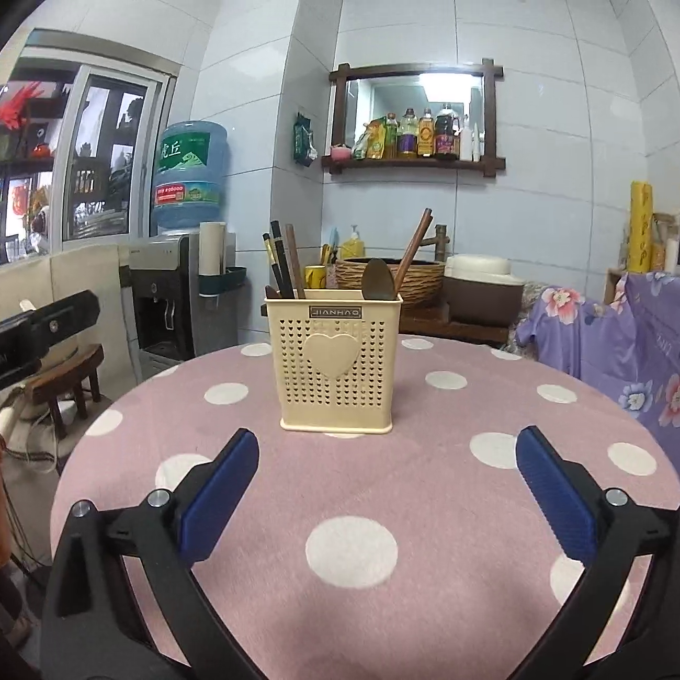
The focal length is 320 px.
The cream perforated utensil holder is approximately 5.1 inches in width.
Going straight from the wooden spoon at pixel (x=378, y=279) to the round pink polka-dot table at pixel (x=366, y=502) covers 8.8 inches.
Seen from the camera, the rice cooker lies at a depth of 31.9 inches.
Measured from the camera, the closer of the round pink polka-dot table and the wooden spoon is the round pink polka-dot table.
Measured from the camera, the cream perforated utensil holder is 13.0 inches away.
